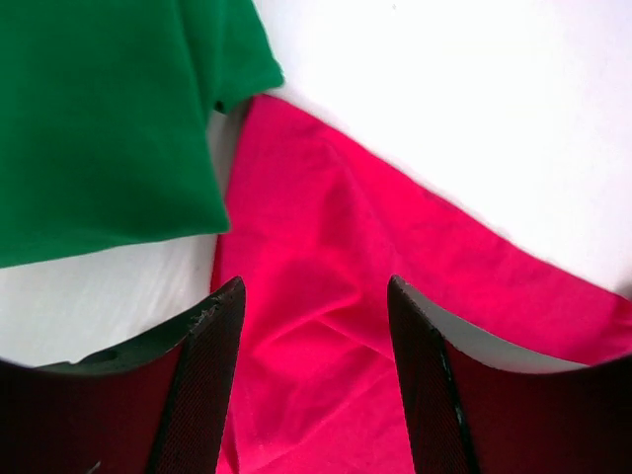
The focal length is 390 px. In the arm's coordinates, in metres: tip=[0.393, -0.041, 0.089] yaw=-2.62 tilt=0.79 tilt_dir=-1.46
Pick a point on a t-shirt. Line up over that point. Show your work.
T-shirt: at (113, 84)
Where the gripper would land: (267, 250)
Error right in the picture ≈ -0.064 m
Error up in the picture ≈ 0.070 m
Picture right, in the arm's axes = (cos(yaw), sin(yaw)) = (cos(-2.62), sin(-2.62)) = (-0.867, -0.498)
Picture up, in the arm's axes = (-sin(yaw), cos(yaw)) = (0.498, -0.867)
Move = error right · picture right + error up · picture up = -0.064 · (-0.867, -0.498) + 0.070 · (0.498, -0.867) = (0.090, -0.029) m
New position = tip + move = (0.393, -0.041) + (0.090, -0.029) = (0.483, -0.070) m
Distance to move = √(0.090² + (-0.029)²) = 0.095 m
Lined up to begin with (within 0.02 m)? 0.095 ≥ 0.02, so no
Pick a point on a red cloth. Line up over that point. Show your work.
Red cloth: at (330, 221)
Where the gripper would land: (267, 250)
Error right in the picture ≈ 0.038 m
Error up in the picture ≈ 0.015 m
Picture right, in the arm's axes = (cos(yaw), sin(yaw)) = (cos(-2.62), sin(-2.62)) = (-0.867, -0.498)
Picture up, in the arm's axes = (-sin(yaw), cos(yaw)) = (0.498, -0.867)
Move = error right · picture right + error up · picture up = 0.038 · (-0.867, -0.498) + 0.015 · (0.498, -0.867) = (-0.025, -0.032) m
New position = tip + move = (0.393, -0.041) + (-0.025, -0.032) = (0.368, -0.073) m
Distance to move = √((-0.025)² + (-0.032)²) = 0.041 m
Lined up to begin with (within 0.02 m)? 0.041 ≥ 0.02, so no
